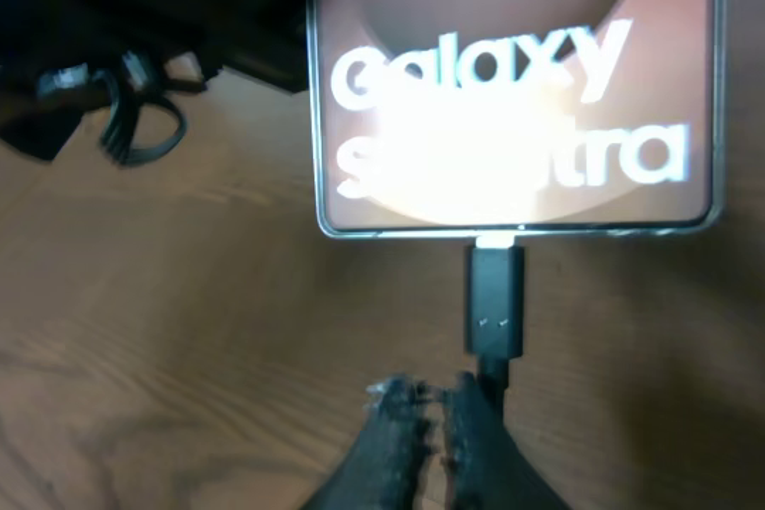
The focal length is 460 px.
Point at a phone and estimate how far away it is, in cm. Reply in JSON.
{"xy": [517, 118], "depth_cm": 8.3}
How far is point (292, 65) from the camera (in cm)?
12.4
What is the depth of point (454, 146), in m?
0.087
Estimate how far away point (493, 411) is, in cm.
7.7
